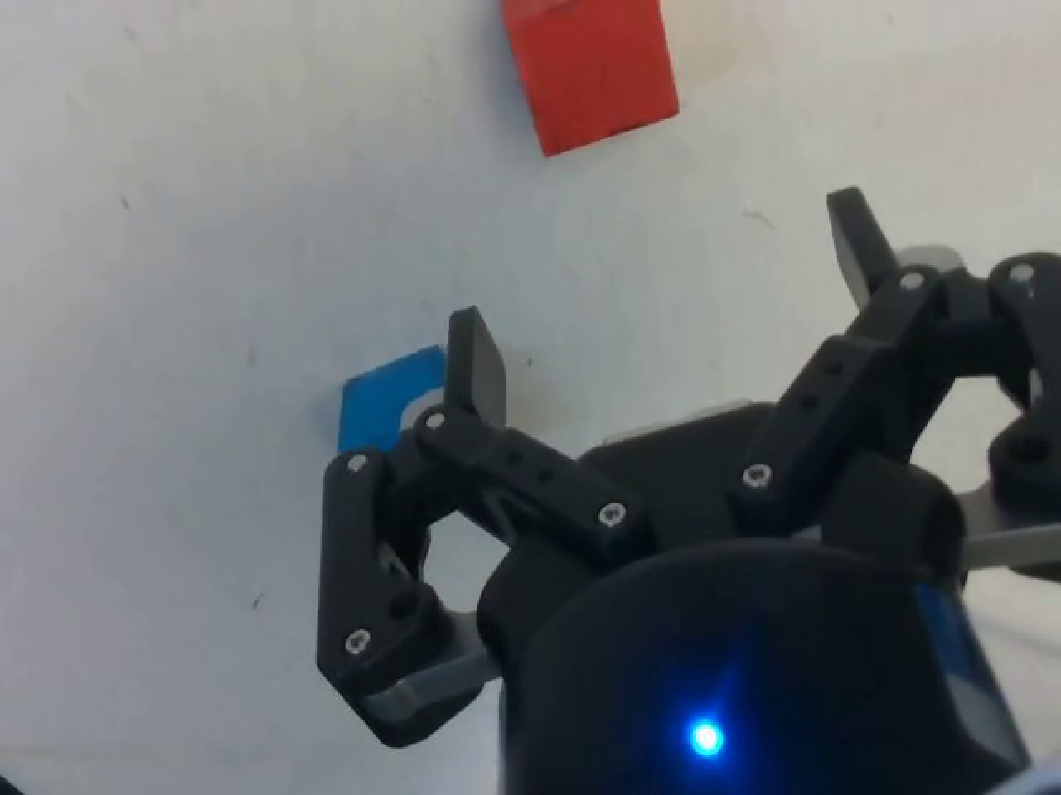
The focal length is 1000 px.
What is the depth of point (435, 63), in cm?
37.5
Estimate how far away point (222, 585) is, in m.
0.55
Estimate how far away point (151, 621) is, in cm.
56.7
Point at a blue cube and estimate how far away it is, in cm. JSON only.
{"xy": [383, 396], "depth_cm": 44.3}
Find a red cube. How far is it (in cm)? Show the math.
Location: (592, 68)
Opposite edges: (521, 79), (667, 48)
Size in the image = √((667 - 521)² + (79 - 48)²) = 149 px
Actual size ≈ 4.8 cm
Distance from the camera = focal length × actual size / size in the image = 1000 × 4.8 / 149 = 32.2 cm
